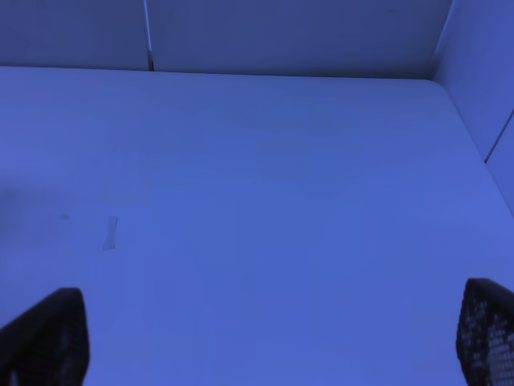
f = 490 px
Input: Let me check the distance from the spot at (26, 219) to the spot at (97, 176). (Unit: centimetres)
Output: 8.3 centimetres.
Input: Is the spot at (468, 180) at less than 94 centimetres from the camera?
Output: Yes.
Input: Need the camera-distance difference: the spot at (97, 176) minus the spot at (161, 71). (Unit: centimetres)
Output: -16.0 centimetres.
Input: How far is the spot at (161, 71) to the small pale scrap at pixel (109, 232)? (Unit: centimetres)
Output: 29.7 centimetres.
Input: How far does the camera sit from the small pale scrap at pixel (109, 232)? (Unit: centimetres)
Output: 47.4 centimetres.
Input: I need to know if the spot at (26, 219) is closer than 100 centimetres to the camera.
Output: Yes.
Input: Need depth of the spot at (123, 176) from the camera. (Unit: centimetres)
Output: 53.0 centimetres.
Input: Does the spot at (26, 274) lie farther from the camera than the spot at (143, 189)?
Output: No.
